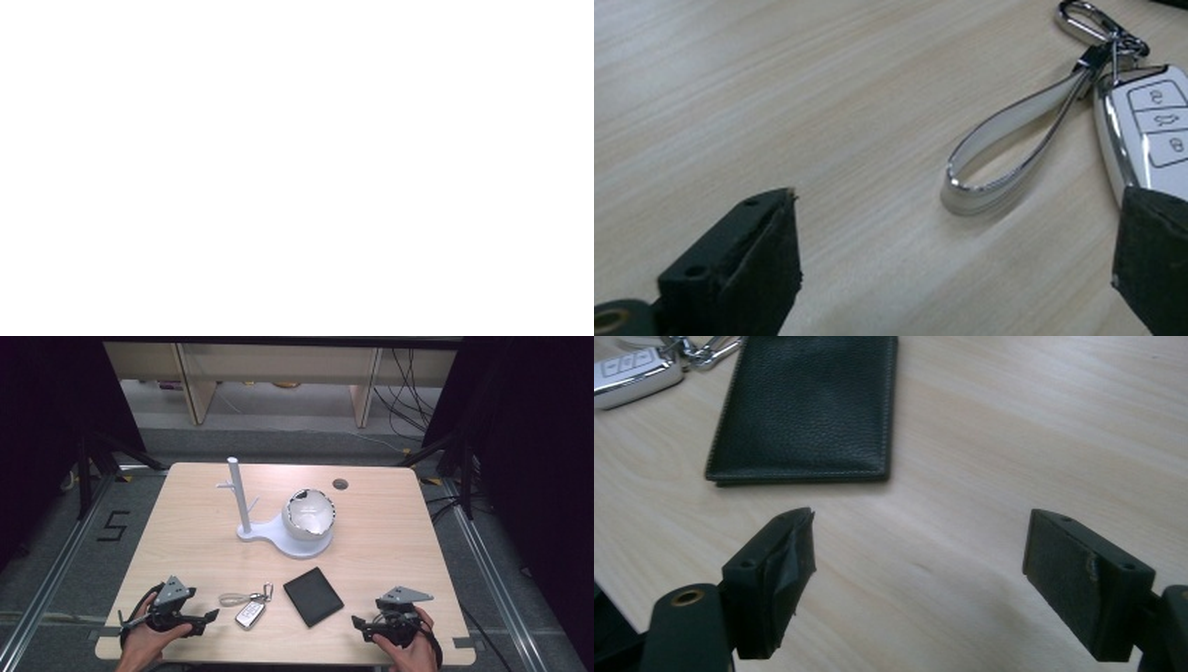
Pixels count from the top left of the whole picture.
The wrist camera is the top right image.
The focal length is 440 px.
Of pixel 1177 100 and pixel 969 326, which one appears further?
pixel 1177 100

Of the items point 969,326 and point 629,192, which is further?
point 629,192

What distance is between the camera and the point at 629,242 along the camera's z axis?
0.463 ft

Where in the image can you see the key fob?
(1171, 140)

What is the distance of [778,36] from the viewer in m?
0.192

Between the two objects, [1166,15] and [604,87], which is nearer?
[604,87]

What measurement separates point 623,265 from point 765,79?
83 mm

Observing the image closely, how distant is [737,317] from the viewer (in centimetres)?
7.1

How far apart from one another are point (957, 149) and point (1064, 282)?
0.057 meters

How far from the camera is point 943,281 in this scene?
0.131m

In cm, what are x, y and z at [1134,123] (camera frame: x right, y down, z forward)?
(8.7, -1.6, 14.8)

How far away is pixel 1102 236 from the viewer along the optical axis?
0.138m

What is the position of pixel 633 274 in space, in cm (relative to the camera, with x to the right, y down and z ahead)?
(-7.7, 3.2, 13.5)

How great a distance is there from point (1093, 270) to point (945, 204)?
0.170 ft

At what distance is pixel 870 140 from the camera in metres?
0.161

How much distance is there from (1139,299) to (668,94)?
17.2cm

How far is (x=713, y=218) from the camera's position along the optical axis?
0.478ft

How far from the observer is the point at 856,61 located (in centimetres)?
18.3
